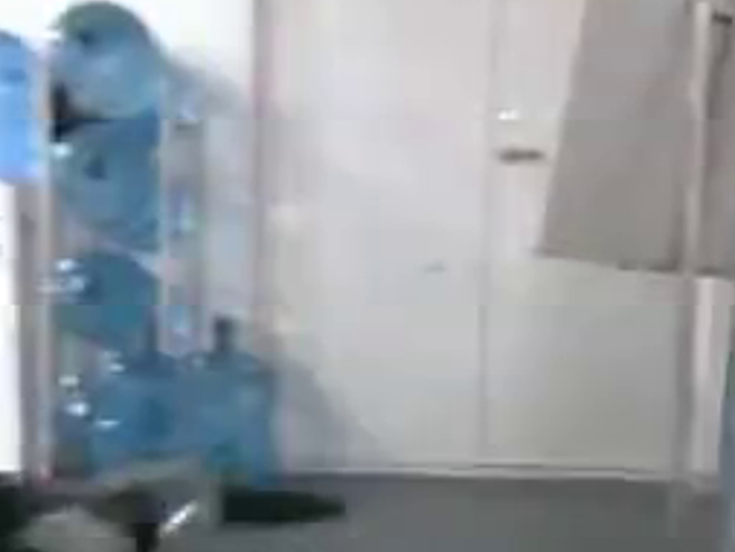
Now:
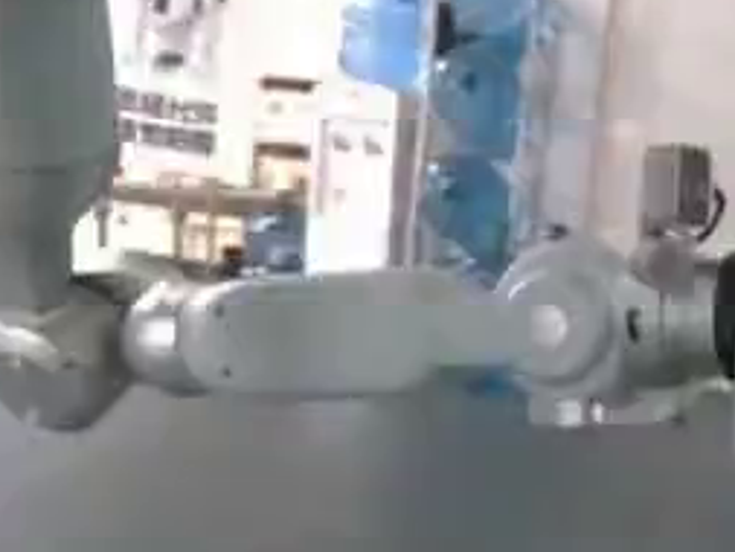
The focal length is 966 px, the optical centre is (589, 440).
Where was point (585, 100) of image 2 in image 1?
[239, 184]
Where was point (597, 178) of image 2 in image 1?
[262, 267]
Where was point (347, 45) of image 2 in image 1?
out of view
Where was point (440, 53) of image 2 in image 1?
[57, 138]
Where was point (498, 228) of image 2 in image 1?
[147, 326]
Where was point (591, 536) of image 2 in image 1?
out of view
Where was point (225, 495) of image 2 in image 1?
out of view
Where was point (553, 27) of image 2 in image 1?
[192, 108]
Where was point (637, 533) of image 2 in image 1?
out of view
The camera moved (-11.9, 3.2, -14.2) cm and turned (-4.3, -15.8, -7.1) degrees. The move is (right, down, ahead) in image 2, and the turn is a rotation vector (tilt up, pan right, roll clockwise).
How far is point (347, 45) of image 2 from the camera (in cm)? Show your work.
In image 1: out of view, so can't triangulate
Depth: about 310.0 cm
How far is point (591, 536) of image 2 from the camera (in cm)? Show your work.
In image 1: out of view, so can't triangulate
Depth: about 172.8 cm
